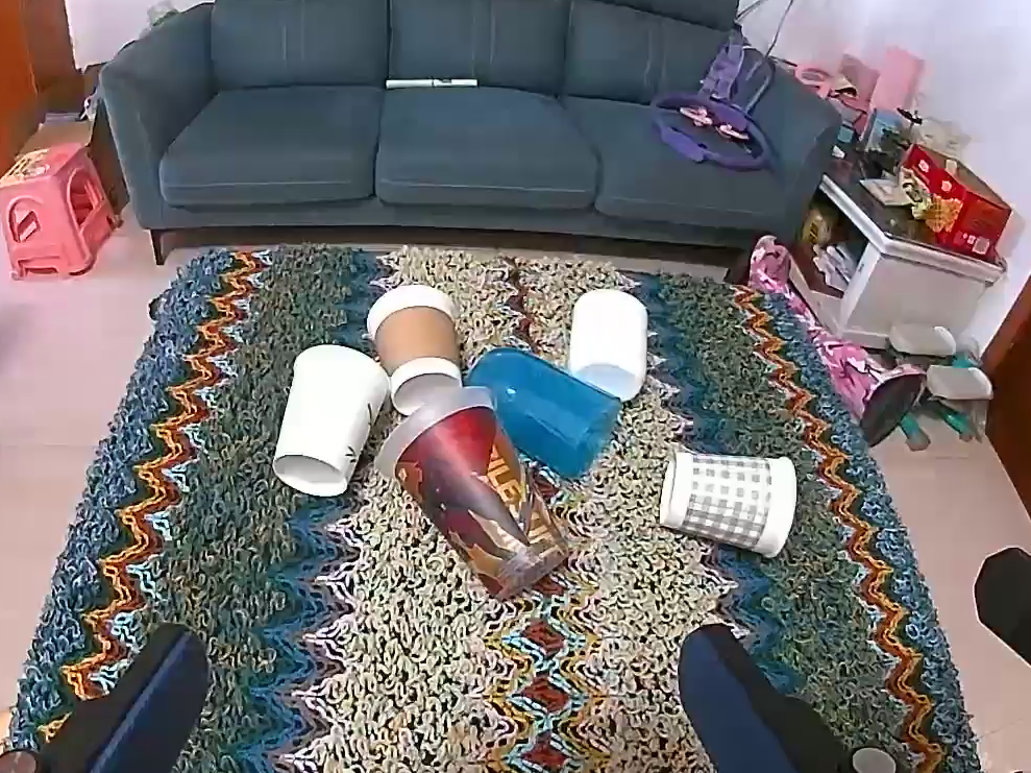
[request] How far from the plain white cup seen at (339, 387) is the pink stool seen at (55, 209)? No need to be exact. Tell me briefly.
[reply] It's about 167 centimetres.
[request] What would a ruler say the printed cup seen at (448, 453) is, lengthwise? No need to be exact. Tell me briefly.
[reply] 12 centimetres or so.
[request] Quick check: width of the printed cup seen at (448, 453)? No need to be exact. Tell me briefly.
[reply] 6 centimetres wide.
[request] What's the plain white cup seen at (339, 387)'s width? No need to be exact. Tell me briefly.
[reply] roughly 6 centimetres
